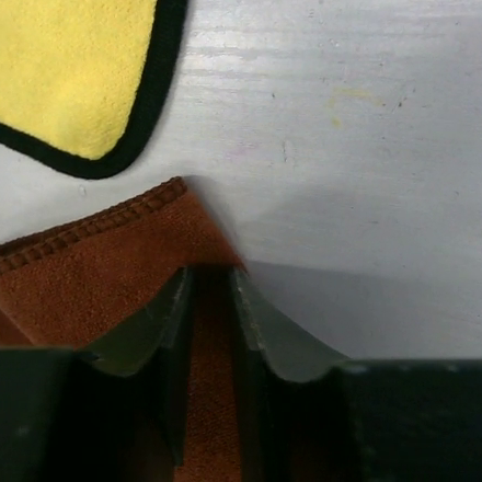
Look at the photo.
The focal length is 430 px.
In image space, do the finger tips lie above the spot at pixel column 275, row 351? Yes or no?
Yes.
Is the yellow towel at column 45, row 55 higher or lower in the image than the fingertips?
The yellow towel at column 45, row 55 is higher in the image.
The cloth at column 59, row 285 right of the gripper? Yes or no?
no
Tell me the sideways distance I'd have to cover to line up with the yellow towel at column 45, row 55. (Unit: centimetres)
Just about 6.3 centimetres to the left.
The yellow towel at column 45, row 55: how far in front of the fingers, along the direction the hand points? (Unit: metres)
About 0.072 metres, forward only.
